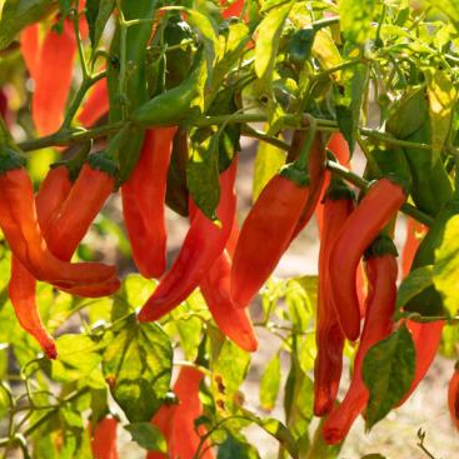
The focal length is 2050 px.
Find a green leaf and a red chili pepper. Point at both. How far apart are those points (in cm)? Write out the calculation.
Green leaf: pixel (139, 368), depth ≈ 129.5 cm
Red chili pepper: pixel (327, 313), depth ≈ 125.4 cm
Difference in the image plane ≈ 11.9 cm
Depth difference = 129.5 - 125.4 = 4.1 cm
Straight-line distance = √(difference in the image plane² + depth difference²) = √(11.9² + 4.1²) = 12.6 cm
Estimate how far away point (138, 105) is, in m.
1.19
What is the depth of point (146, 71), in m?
1.19
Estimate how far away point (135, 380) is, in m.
1.29
